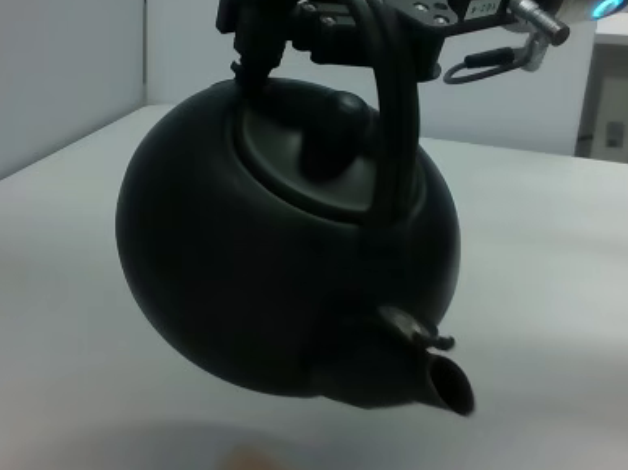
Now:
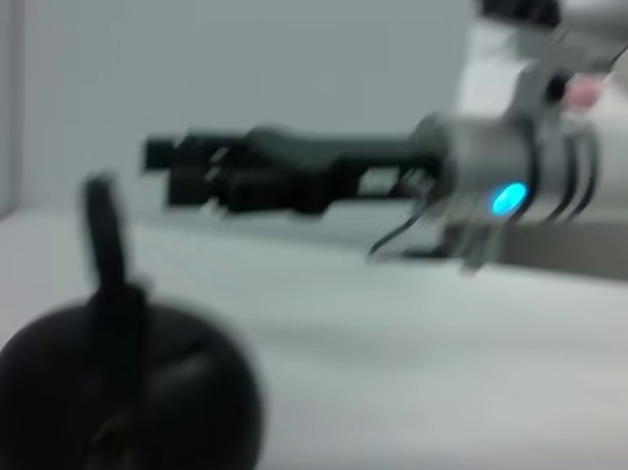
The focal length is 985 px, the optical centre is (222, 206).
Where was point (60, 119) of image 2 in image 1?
[185, 14]
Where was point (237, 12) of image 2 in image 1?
out of view
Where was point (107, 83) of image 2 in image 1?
out of view
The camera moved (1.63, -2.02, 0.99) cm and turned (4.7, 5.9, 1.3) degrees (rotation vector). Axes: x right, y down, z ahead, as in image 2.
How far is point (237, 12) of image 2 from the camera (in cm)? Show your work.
Match in image 1: out of view, so can't triangulate
Depth ≈ 85.4 cm
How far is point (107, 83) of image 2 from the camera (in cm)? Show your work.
Match in image 1: out of view, so can't triangulate
Depth ≈ 90.1 cm
